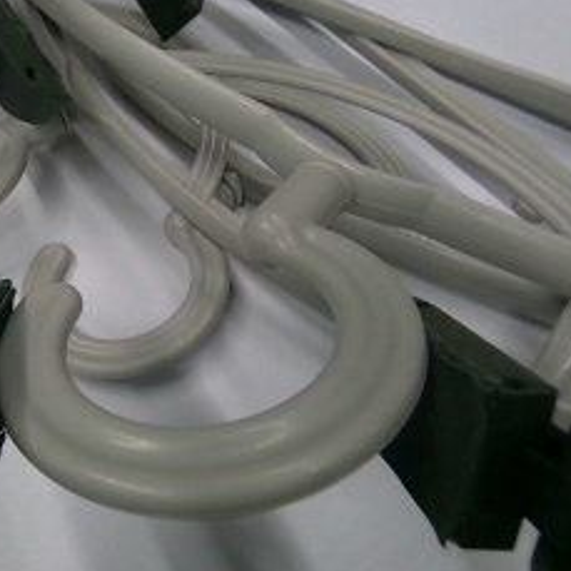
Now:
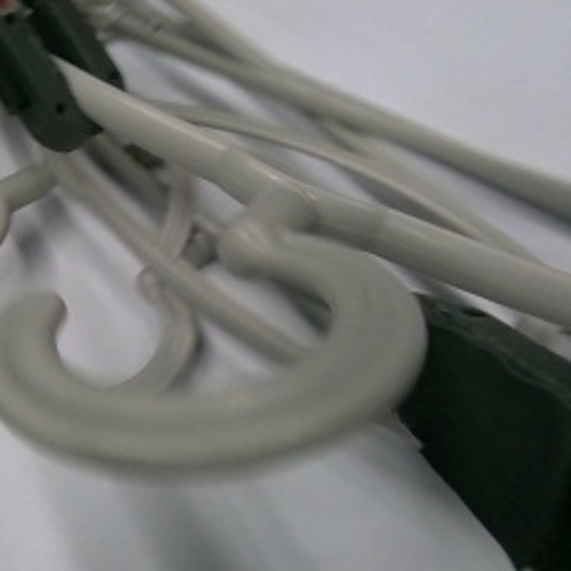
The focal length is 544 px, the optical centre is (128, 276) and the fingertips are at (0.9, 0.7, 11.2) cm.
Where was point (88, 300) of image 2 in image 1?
[111, 236]
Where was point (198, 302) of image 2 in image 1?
[229, 247]
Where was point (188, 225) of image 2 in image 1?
[220, 167]
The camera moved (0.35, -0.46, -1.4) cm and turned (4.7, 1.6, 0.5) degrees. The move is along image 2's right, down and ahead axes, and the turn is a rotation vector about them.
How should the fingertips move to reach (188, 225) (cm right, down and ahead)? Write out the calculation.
In image 1: (220, 167)
Lens distortion: small
Without the rotation = (220, 167) rotated by (-4.7, -1.6, -0.5) degrees = (203, 212)
Shift in x = 203 − 188 = 15 px
Pixels from centre = 203 − 128 = 75 px
Depth = (focal length × move right − pixels from centre × move ahead) / shift = (544 × 0.35 − 75 × (-1.4)) / 15 = (190.4 − (-105)) / 15 = 295.4 / 15 = 19.7 cm
Right of the camera = (x − centre x) × depth / focal length = (188 − 128) × 19.7 / 544 = 2.2 cm
Down from the camera = (y − centre y) × depth / focal length = (225 − 276) × 19.7 / 544 = -1.8 cm
From the fingertips = (right, down, depth) − fingertips = (2.2, -1.8, 19.7) − (0.9, 0.7, 11.2) = (1.3, -2.5, 8.5) cm
Would the fingertips close on that exact spot? no
